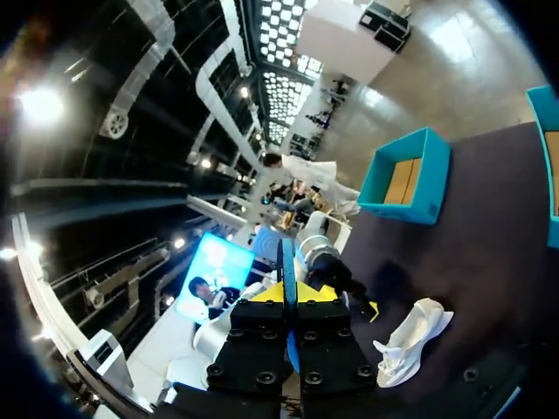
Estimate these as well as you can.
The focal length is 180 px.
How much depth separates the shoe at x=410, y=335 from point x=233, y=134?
6.62 m.
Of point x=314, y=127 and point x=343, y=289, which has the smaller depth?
Point x=343, y=289.
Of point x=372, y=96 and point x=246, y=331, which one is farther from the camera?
Point x=372, y=96.
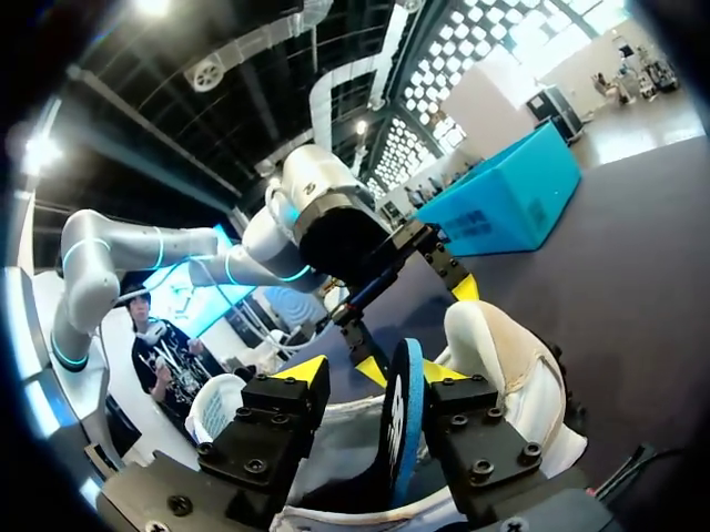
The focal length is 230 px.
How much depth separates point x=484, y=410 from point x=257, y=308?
3.68 m.
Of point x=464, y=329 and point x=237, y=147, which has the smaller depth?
Point x=464, y=329.
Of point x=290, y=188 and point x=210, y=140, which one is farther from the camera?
Point x=210, y=140.
